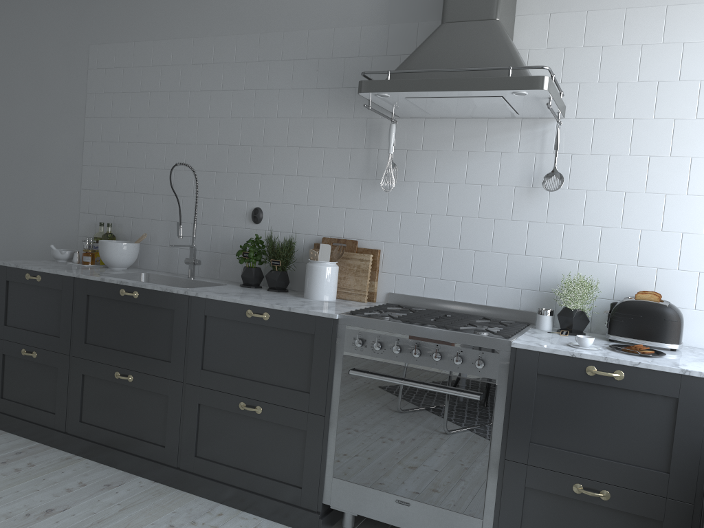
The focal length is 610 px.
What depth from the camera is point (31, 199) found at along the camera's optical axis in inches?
178

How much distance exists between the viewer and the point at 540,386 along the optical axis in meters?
2.39

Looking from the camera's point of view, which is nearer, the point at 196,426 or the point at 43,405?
the point at 196,426

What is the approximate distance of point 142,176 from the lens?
13.3ft

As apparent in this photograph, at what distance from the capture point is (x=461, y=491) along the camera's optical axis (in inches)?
99.6

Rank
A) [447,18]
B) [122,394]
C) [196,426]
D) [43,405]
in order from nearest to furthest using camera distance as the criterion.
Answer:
1. [447,18]
2. [196,426]
3. [122,394]
4. [43,405]

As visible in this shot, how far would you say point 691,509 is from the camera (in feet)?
7.11

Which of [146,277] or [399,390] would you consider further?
[146,277]

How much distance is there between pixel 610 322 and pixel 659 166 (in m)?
0.74

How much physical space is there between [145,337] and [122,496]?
0.80 meters

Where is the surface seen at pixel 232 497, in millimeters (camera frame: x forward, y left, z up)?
(3014, 593, -1154)

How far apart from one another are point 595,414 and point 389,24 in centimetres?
222

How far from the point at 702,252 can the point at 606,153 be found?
603 millimetres

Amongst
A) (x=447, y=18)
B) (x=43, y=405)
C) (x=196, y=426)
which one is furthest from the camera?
(x=43, y=405)

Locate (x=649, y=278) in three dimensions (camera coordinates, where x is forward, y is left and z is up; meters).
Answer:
(2.77, -1.35, -0.07)

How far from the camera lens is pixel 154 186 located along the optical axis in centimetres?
401

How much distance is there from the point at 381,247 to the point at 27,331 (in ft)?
7.19

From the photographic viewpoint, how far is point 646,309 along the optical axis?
101 inches

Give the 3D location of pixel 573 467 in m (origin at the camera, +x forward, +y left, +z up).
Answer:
(2.33, -0.85, -0.78)

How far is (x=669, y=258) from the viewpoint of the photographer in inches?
107

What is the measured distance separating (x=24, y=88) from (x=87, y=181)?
97 cm

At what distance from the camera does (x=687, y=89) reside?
8.82 ft

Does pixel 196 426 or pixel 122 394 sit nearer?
pixel 196 426
